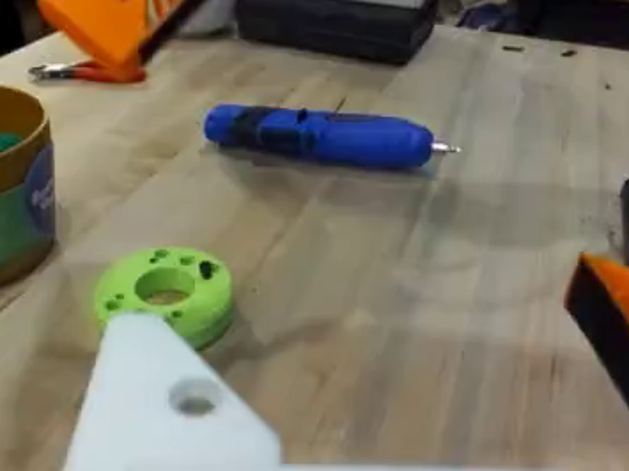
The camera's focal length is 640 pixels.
camera distance: point (601,294) less than point (323,440)? Answer in JSON.
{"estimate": true}
camera distance: point (321,45) less than point (348,457)? Answer in JSON.
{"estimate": false}
camera distance: point (523,16) less than point (82,310)? Answer in JSON.
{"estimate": false}
Checking: how far is point (140,85) from my camera right now in centimetres? Answer in JSON.
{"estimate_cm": 71.5}
